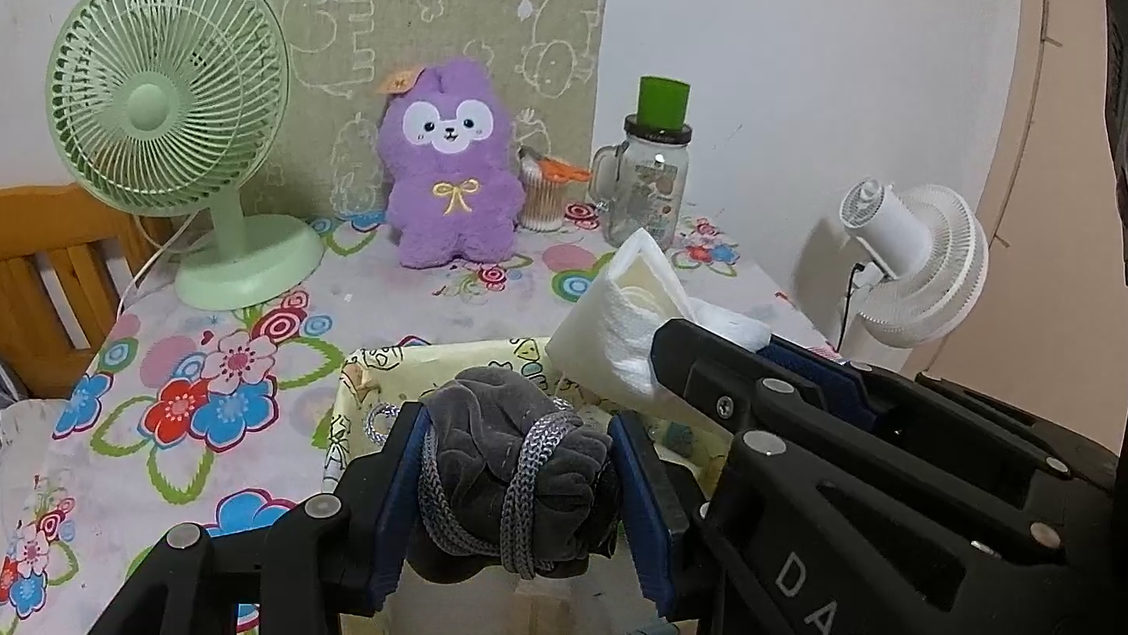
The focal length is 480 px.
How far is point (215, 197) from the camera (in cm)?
33.9
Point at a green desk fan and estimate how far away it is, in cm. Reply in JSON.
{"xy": [169, 63], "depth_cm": 24.1}
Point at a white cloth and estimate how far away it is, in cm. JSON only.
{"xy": [600, 347], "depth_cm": 13.5}
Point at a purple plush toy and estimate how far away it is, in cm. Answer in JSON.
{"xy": [443, 141], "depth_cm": 44.4}
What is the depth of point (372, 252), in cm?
49.2
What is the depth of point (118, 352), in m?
0.329
